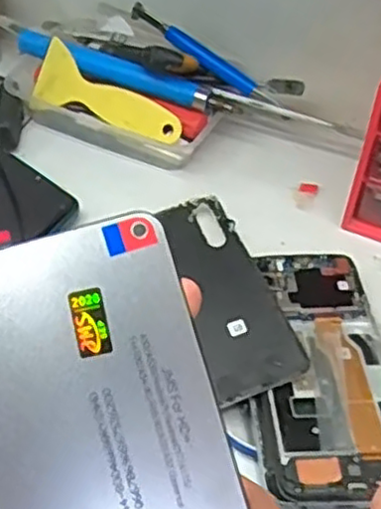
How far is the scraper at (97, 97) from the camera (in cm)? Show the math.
Opposite edges: (39, 72), (182, 126)
True size ~ 11.4 cm
Apparent size = sqrt((182 - 39)**2 + (126 - 72)**2) = 153 px
Focal length ~ 690 px
Depth = focal length * true size / apparent size = 690 * 11.4 / 153 = 51.4 cm
